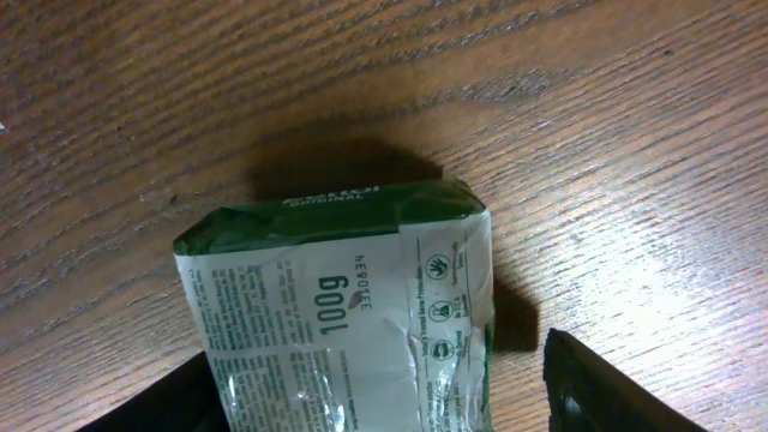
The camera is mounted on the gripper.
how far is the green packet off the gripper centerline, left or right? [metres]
0.007 m to the left, approximately.

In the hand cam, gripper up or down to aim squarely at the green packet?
Up.

